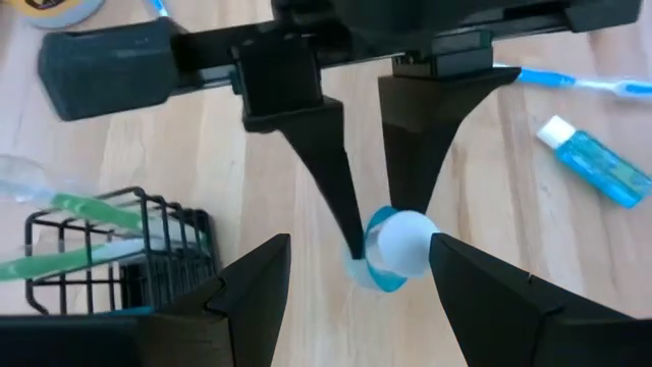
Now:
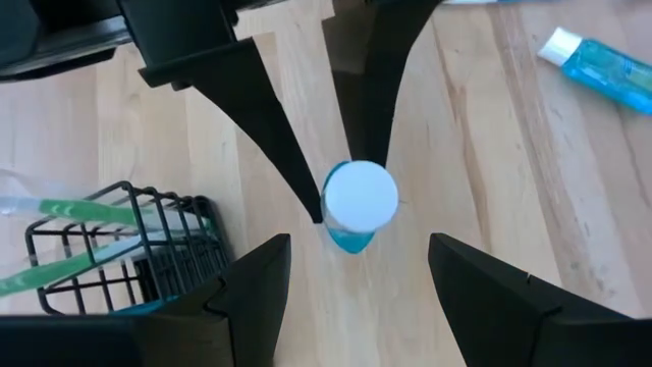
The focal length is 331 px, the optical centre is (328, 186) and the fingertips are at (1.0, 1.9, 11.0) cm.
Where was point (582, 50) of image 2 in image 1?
[574, 139]
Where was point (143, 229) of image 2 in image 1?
[147, 236]
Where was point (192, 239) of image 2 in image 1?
[187, 251]
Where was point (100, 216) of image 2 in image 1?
[106, 217]
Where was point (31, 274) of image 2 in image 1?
[24, 264]
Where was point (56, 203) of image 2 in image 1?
[68, 198]
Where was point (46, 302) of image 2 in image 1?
[31, 294]
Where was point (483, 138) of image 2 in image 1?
[477, 201]
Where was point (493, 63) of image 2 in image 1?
[494, 134]
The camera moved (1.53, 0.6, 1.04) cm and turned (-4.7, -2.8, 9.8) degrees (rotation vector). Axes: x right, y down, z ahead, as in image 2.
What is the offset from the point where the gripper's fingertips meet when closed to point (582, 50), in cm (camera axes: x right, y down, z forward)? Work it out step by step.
Same point in image 1: (574, 139)
Lens distortion: small
With the camera's turn undone = (574, 139) rotated by (4.7, 2.8, -9.8) degrees = (591, 63)
Disparity in y = 63 − 50 = 13 px
Pixels from centre = 63 − 186 = -123 px
Depth = (focal length × move down − pixels from centre × move ahead) / disparity = (331 × 0.6 − (-123) × 1.04) / 13 = (198.6 − (-127.92)) / 13 = 326.52 / 13 = 25.1 cm
Right of the camera ≈ 19.5 cm
Down from the camera ≈ -10.5 cm
Offset = (right, down, depth) − fingertips = (19.5, -10.5, 25.1) − (1.0, 1.9, 11.0) = (18.5, -12.4, 14.1) cm
Would the fingertips close on that exact spot? no
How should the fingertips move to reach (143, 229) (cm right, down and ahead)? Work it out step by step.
Same point in image 1: (147, 236)
Lens distortion: small
With the camera's turn undone = (147, 236) rotated by (4.7, 2.8, -9.8) degrees = (178, 235)
Disparity in x = 178 − 143 = 35 px
Pixels from centre = 178 − 328 = -150 px
Depth = (focal length × move right − pixels from centre × move ahead) / disparity = (331 × 1.53 − (-150) × 1.04) / 35 = (506.43 − (-156)) / 35 = 662.43 / 35 = 18.9 cm
Right of the camera = (x − centre x) × depth / focal length = (143 − 328) × 18.9 / 331 = -10.6 cm
Down from the camera = (y − centre y) × depth / focal length = (229 − 186) × 18.9 / 331 = 2.5 cm
Offset = (right, down, depth) − fingertips = (-10.6, 2.5, 18.9) − (1.0, 1.9, 11.0) = (-11.6, 0.6, 7.9) cm
Would the fingertips close on that exact spot? no
